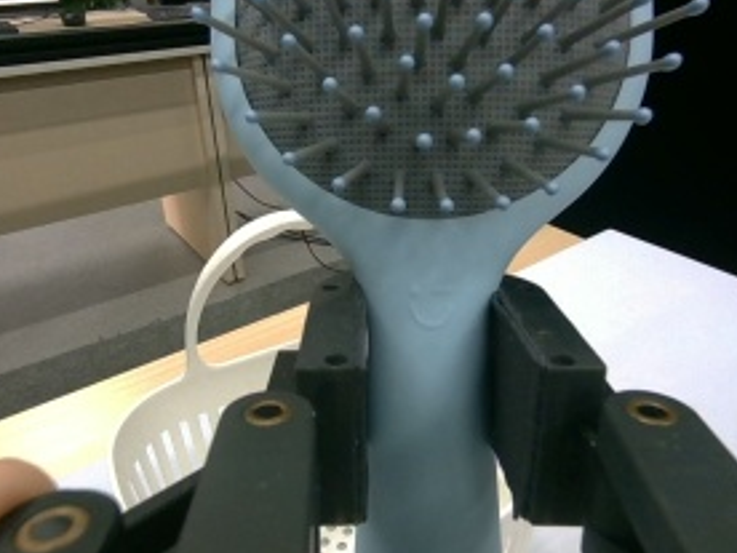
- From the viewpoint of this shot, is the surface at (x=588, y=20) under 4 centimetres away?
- no
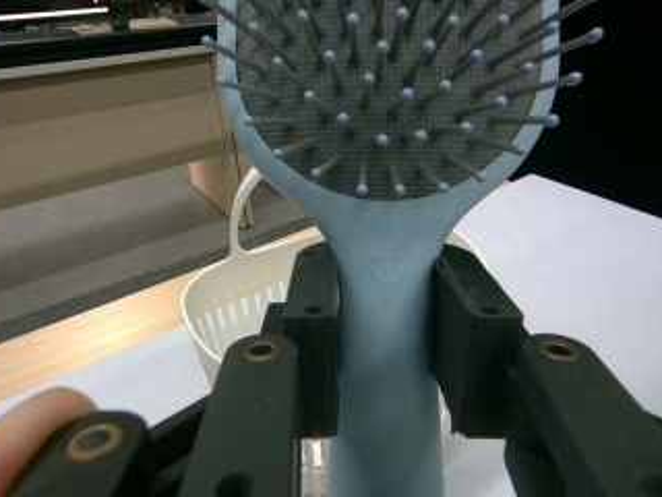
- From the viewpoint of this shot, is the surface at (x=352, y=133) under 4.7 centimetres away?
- no
